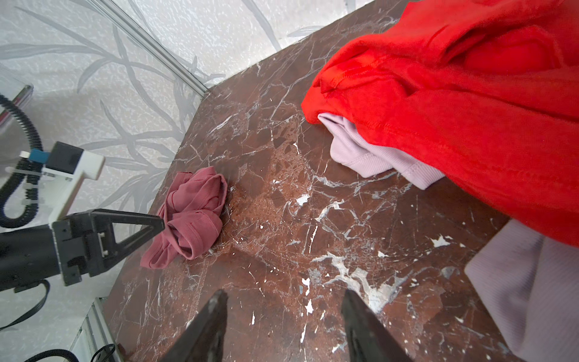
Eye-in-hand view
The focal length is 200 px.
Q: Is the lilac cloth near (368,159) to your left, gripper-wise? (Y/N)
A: N
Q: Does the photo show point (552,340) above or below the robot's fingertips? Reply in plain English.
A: In the photo, point (552,340) is below the robot's fingertips.
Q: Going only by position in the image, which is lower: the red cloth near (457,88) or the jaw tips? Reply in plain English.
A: In the image, the jaw tips appear lower than the red cloth near (457,88).
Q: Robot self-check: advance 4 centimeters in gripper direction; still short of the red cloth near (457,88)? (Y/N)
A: Y
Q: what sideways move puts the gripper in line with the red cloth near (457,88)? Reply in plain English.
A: Should be 11.5 centimeters right.
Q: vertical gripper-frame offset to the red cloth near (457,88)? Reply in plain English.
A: That's 7.9 centimeters up, gripper frame.
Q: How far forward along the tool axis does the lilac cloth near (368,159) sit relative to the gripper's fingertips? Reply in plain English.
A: 15.2 centimeters in the pointing direction.
